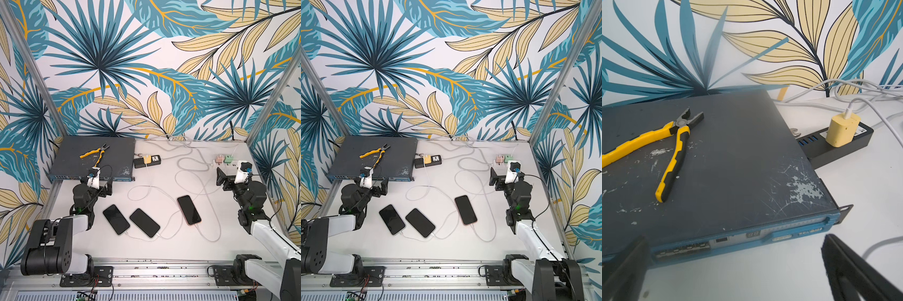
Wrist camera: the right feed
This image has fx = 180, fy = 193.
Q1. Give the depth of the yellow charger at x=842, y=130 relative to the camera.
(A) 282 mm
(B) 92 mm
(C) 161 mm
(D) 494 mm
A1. (A)

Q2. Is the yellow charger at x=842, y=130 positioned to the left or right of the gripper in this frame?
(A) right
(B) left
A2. (A)

